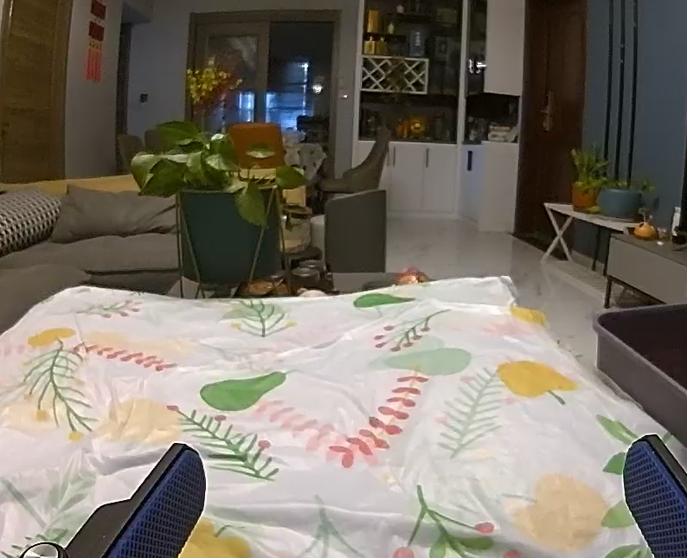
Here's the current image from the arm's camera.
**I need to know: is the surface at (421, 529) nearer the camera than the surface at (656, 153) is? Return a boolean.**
True

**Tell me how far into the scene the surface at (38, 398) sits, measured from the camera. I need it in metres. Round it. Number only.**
0.4

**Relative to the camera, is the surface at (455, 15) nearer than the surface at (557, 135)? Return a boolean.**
False

